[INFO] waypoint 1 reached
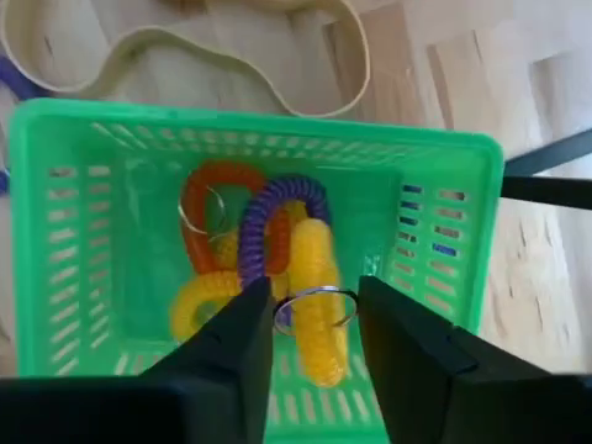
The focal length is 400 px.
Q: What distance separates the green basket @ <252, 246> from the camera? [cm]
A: 14.4 centimeters
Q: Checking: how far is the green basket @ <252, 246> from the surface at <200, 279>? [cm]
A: 2.9 centimeters
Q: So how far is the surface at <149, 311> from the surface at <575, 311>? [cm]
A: 21.9 centimeters
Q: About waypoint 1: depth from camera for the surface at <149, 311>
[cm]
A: 17.9 centimeters
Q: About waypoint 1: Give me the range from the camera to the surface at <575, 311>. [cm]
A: 21.6 centimeters
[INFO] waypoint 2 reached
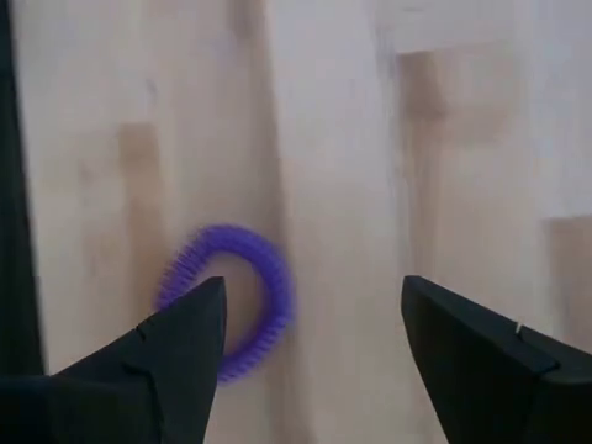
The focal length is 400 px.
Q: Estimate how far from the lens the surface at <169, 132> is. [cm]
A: 14.5 centimeters
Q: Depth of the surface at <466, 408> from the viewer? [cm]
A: 7.7 centimeters
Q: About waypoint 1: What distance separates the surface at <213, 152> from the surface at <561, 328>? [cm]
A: 20.3 centimeters
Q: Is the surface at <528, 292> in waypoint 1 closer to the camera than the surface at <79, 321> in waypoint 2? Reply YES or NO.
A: NO
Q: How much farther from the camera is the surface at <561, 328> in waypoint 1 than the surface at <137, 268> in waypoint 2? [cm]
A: 7.2 centimeters
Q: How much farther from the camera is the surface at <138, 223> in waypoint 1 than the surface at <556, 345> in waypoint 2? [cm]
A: 10.4 centimeters
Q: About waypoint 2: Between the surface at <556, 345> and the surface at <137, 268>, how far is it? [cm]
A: 12.7 centimeters
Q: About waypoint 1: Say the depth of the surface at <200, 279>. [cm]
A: 15.6 centimeters
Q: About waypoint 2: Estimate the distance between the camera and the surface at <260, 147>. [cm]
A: 14.3 centimeters
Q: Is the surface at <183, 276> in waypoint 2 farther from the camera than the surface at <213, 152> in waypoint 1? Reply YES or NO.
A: NO
